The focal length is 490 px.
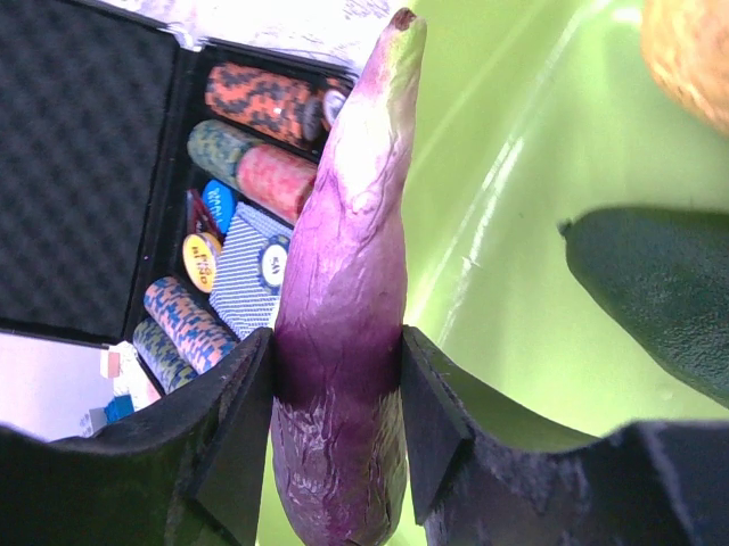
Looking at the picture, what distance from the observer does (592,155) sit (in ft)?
0.70

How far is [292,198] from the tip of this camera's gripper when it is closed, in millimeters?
152

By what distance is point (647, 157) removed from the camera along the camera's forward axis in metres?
0.20

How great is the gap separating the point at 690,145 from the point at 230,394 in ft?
0.62

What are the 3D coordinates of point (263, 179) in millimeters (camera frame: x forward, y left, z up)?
(303, 63, 58)

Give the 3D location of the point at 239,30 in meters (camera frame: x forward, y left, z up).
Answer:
(0.391, 0.101, 0.195)

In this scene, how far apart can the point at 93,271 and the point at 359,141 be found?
16.42 inches

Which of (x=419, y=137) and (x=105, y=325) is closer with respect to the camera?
(x=419, y=137)

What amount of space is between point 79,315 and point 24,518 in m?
0.49

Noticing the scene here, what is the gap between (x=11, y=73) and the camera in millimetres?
372

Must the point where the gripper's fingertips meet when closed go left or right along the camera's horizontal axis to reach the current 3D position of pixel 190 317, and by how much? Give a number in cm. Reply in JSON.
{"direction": "left", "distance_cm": 12.8}

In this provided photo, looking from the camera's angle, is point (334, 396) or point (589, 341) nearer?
point (334, 396)

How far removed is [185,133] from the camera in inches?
15.56

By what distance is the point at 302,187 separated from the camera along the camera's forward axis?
0.922 feet

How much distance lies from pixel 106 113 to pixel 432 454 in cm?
42.2

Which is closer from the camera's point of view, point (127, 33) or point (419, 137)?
point (419, 137)

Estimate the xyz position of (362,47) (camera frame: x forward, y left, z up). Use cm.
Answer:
(31.1, 0.1, 14.2)

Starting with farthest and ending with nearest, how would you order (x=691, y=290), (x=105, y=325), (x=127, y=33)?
(x=105, y=325), (x=127, y=33), (x=691, y=290)

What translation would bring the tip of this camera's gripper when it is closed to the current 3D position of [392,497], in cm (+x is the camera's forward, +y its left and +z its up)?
(0.5, -1.7, -5.1)

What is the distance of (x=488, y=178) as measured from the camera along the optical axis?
0.803 feet

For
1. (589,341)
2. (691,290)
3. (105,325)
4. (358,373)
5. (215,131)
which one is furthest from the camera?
(105,325)

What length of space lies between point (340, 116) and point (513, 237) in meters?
0.14

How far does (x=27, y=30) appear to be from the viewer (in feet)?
1.20

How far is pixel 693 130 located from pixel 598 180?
36 mm

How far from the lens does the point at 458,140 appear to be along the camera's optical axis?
0.762 feet

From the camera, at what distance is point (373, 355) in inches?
5.08

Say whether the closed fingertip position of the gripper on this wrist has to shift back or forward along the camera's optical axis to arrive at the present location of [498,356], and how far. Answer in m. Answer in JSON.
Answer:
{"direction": "forward", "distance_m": 0.092}
